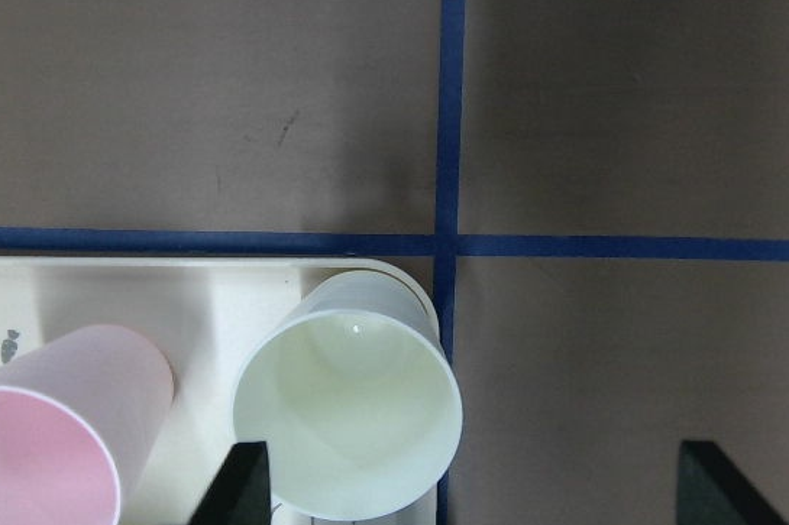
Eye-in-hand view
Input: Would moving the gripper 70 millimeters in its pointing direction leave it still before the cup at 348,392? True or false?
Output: true
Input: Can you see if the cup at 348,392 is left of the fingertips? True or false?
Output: true
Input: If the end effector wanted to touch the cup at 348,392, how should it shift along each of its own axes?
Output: left by 50 millimeters, then down by 40 millimeters, then forward by 140 millimeters
